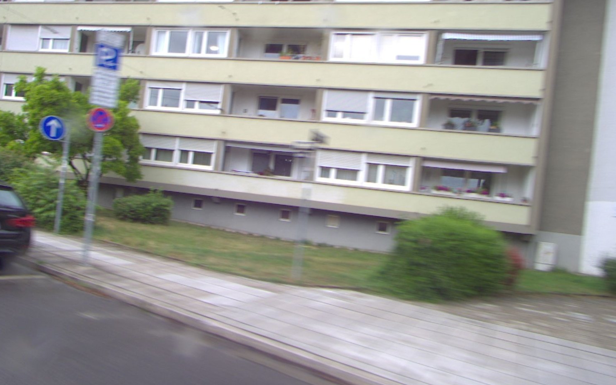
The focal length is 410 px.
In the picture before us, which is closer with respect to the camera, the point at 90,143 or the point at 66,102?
the point at 66,102

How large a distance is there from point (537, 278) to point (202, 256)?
398 inches

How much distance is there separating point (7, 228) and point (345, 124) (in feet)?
50.0

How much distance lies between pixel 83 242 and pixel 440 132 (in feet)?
49.0

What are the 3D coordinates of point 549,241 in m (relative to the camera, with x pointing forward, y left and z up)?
(18.38, -10.23, -2.03)

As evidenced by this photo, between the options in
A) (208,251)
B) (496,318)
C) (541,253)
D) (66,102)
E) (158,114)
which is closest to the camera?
(496,318)

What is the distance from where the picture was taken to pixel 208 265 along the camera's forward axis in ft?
27.9

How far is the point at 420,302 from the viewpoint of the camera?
7.96 metres

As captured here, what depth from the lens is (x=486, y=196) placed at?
18.1m

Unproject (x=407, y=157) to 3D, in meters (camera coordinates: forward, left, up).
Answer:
(18.91, -4.43, 1.49)

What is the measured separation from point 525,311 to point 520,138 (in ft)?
38.6

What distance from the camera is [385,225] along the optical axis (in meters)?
19.6

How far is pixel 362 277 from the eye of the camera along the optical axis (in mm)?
8973

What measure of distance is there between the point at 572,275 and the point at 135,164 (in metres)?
18.2

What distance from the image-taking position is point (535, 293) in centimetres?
1059

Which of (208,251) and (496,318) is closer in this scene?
(496,318)

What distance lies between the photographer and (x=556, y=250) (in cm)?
1808

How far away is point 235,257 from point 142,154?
33.1ft

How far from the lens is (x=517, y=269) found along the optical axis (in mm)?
10277

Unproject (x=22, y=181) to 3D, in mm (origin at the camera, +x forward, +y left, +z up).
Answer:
(11853, 8688, 347)

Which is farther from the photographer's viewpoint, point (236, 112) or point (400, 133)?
point (236, 112)

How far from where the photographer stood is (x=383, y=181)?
19154 mm

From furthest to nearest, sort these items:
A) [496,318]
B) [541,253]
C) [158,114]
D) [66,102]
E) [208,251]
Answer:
[158,114]
[541,253]
[66,102]
[208,251]
[496,318]
